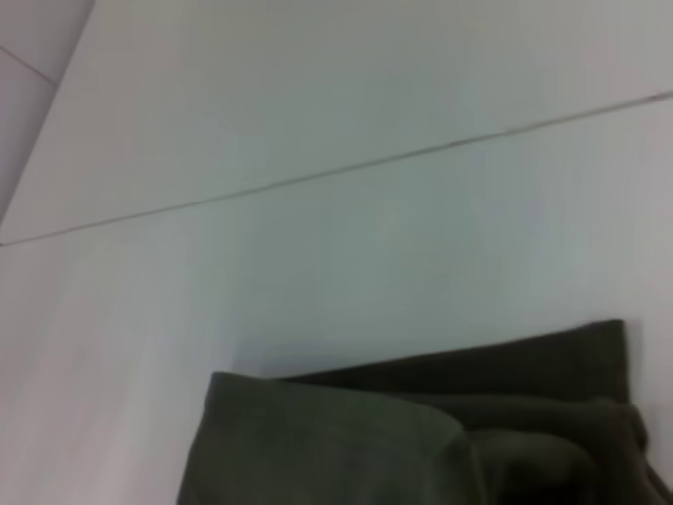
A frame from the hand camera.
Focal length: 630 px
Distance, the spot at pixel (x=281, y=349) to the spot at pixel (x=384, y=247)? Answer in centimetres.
8.9 centimetres.
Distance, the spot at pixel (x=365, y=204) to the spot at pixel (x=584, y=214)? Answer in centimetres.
13.8 centimetres.
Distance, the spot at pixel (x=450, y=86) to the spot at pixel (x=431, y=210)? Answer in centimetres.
9.0 centimetres.
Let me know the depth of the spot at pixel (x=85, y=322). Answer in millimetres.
544 millimetres.
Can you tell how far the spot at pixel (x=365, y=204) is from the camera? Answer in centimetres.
40.3 centimetres.
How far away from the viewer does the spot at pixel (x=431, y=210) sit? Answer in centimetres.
36.8 centimetres.
